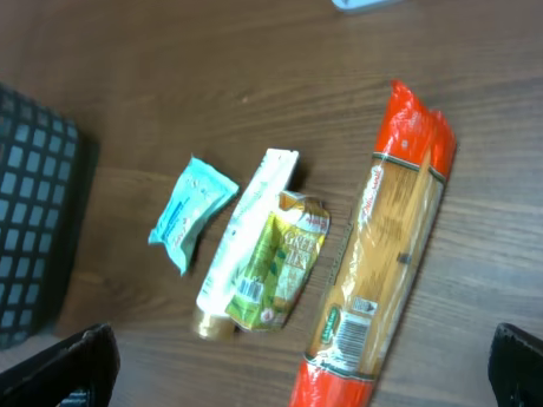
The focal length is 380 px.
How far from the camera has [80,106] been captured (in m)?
0.721

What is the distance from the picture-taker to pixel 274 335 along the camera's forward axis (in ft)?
1.323

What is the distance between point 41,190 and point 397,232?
1.662ft

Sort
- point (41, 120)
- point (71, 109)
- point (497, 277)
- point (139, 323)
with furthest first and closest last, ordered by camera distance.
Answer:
point (71, 109), point (41, 120), point (139, 323), point (497, 277)

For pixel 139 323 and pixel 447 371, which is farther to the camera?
pixel 139 323

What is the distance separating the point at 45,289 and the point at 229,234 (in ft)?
1.176

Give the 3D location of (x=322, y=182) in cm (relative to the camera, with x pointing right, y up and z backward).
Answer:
(5.6, 2.3, -40.9)

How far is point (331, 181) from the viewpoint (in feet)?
1.326

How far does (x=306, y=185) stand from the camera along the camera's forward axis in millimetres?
420

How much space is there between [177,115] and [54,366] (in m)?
0.524

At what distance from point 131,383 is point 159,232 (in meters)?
0.199

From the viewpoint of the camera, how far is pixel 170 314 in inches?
19.30

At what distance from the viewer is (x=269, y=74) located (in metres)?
0.484

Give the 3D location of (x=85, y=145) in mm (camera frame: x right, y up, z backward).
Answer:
(-295, 92, -635)

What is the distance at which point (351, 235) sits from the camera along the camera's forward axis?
1.038 feet

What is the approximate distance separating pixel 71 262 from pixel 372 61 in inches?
21.02

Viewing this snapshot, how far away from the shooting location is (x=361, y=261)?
308mm

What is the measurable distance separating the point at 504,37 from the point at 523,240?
7.45 inches

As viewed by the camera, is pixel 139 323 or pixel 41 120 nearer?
pixel 139 323

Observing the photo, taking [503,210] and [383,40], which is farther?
[383,40]

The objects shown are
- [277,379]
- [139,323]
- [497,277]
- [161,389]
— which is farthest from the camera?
[139,323]

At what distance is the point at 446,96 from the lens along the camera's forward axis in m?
0.354

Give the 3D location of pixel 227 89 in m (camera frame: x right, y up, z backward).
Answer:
(-0.058, 0.154, -0.521)
